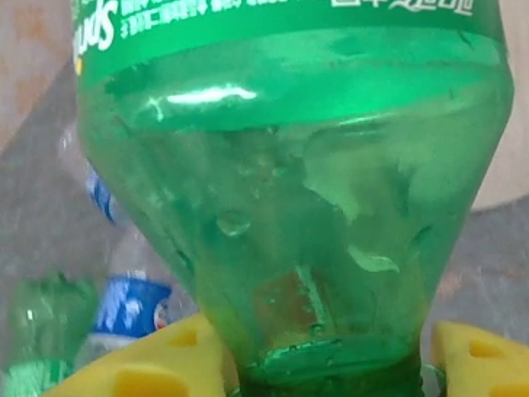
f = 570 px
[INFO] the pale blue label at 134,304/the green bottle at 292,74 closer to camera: The green bottle
